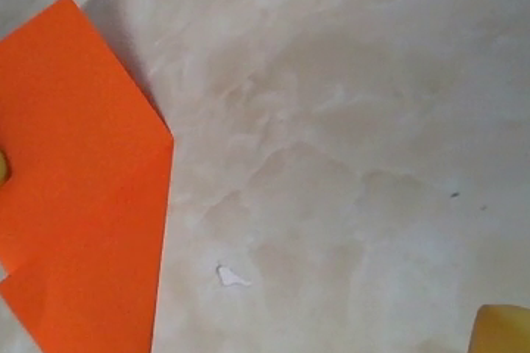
Only counting the approach direction, the paper at (87, 215) is forward of the fingertip plane by 14.0 centimeters.
Distance from the claw tips to the tiny white scrap at (231, 275) is estimated at 11.7 centimeters.
The lateral offset of the paper at (87, 215) from the gripper fingertips is 5.7 centimeters left.
